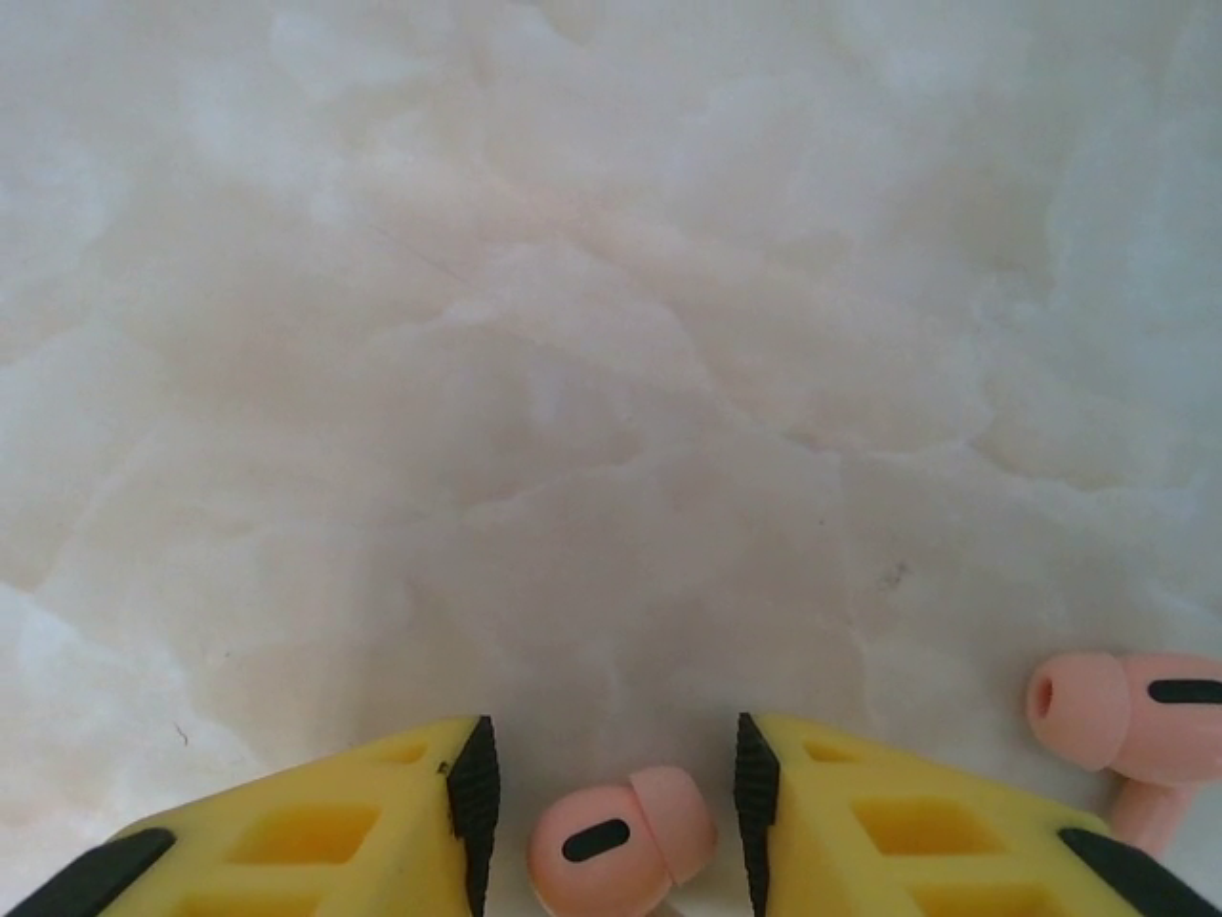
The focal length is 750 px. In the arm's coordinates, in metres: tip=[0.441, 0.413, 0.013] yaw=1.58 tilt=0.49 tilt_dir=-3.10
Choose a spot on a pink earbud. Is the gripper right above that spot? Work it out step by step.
Pink earbud: at (623, 843)
Spot straight below the gripper: (616, 749)
Gap right in the picture ≈ 0.001 m
Gap up in the picture ≈ -0.009 m
Picture right, in the arm's axes = (cos(yaw), sin(yaw)) = (cos(1.58), sin(1.58)) = (-0.009, 1.000)
Picture up, in the arm's axes = (-sin(yaw), cos(yaw)) = (-1.000, -0.009)
Move = gap right · picture right + gap up · picture up = 0.001 · (-0.009, 1.000) + (-0.009) · (-1.000, -0.009) = (0.009, 0.001) m
Goal = tip + move = (0.441, 0.413) + (0.009, 0.001) = (0.450, 0.414) m
Distance to move = √(0.009² + 0.001²) = 0.009 m
Lined up (within 0.02 m)? 0.009 < 0.02, so yes
